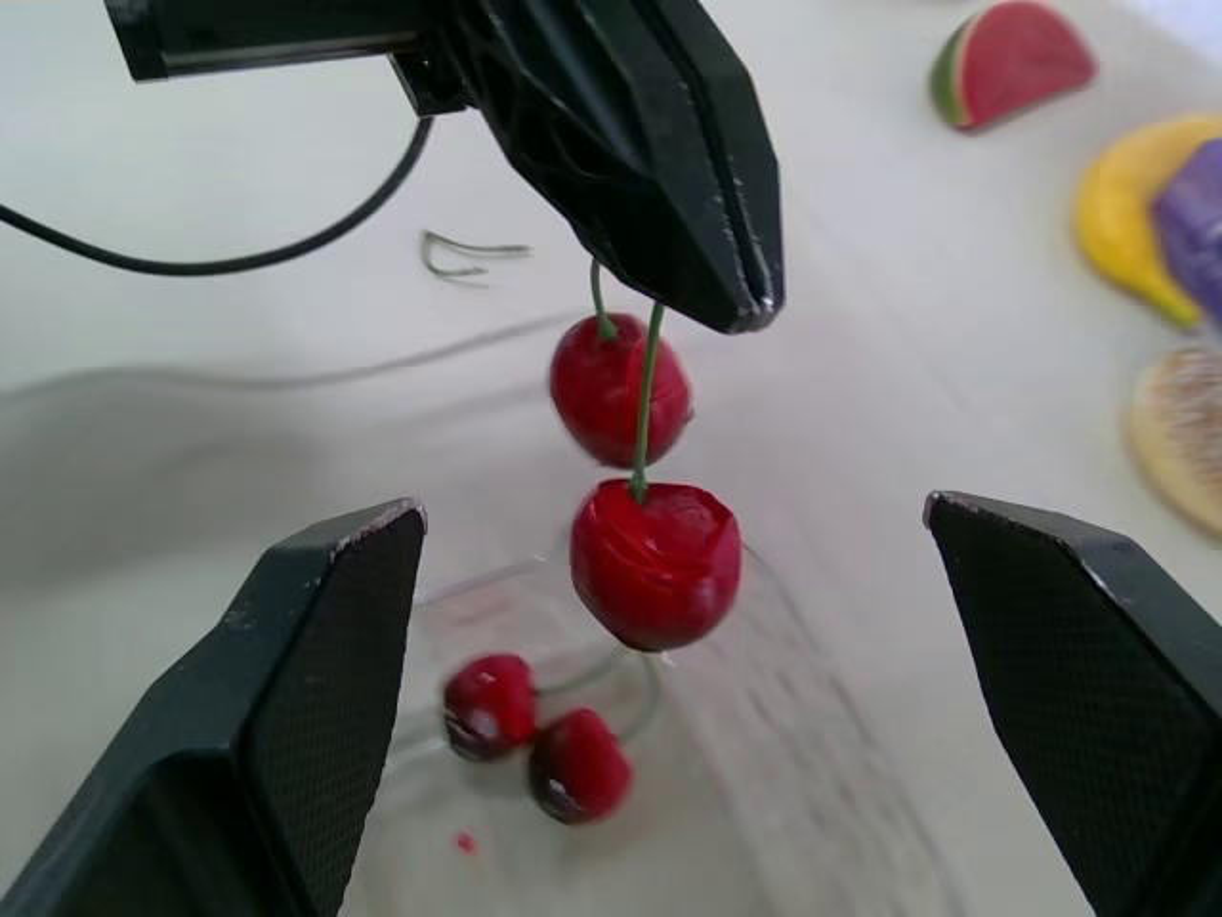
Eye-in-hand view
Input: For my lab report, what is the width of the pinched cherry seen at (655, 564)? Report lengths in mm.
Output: 26 mm
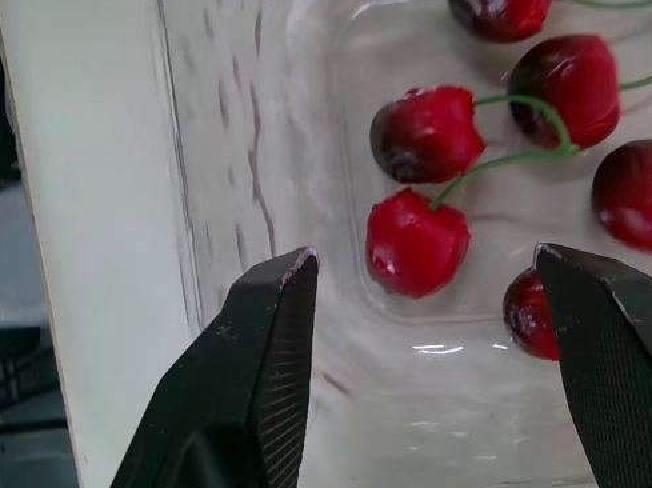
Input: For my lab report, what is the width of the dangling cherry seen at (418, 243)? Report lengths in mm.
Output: 28 mm
